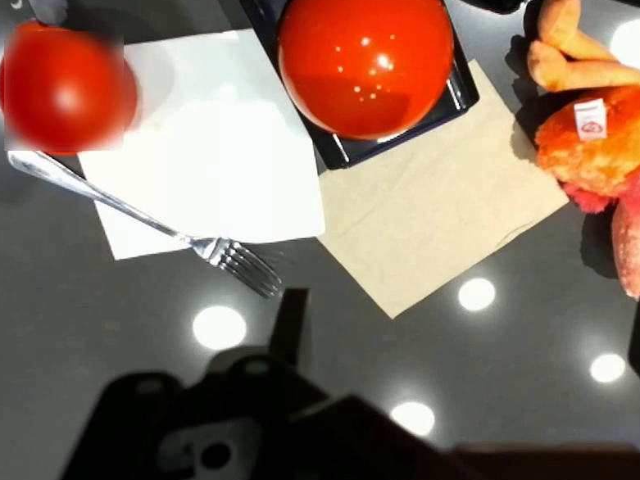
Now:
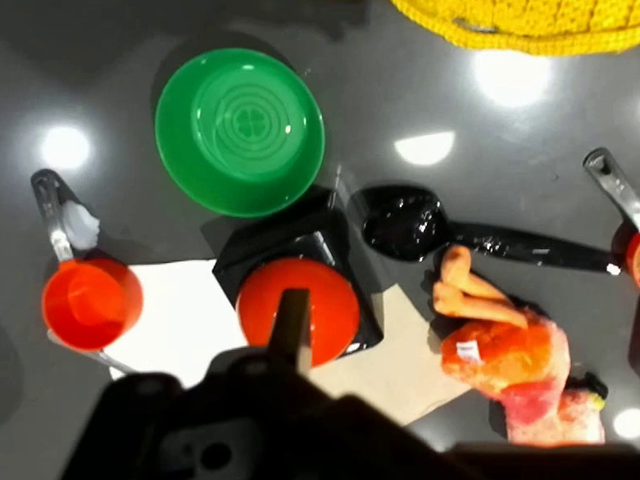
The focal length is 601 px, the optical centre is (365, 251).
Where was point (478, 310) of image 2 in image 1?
[591, 75]
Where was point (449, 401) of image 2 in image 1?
[534, 226]
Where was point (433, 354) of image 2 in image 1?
[517, 159]
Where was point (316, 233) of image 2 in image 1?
out of view
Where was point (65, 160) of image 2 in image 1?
out of view
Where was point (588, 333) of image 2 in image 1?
out of view
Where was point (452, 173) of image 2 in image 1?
out of view
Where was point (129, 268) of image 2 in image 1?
[115, 50]
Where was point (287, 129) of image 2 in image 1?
out of view
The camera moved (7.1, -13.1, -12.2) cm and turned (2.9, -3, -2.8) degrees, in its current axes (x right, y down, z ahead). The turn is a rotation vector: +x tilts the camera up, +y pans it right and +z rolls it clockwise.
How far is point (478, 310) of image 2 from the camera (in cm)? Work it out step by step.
In image 1: (591, 75)
Lens distortion: small
Corrected for the turn = (591, 75) rotated by (-2.9, 3, 2.8) degrees = (632, 116)
Disparity in y = 116 - 310 = -194 px
Pixels from centre = 116 - 251 = -135 px
Depth = (focal length * move down - pixels from centre * move ahead) / disparity = (601 * (-13.1) - (-135) * (-12.2)) / (-194) = (-7873.1 - 1647) / (-194) = -9520.1 / (-194) = 49.1 cm
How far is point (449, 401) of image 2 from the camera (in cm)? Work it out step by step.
In image 1: (534, 226)
Lens distortion: small
Corrected for the turn = (534, 226) rotated by (-2.9, 3, 2.8) degrees = (569, 265)
Disparity in y = 265 - 401 = -136 px
Pixels from centre = 265 - 251 = 14 px
Depth = (focal length * move down - pixels from centre * move ahead) / disparity = (601 * (-13.1) - 14 * (-12.2)) / (-136) = (-7873.1 - (-170.8)) / (-136) = -7702.3 / (-136) = 56.6 cm
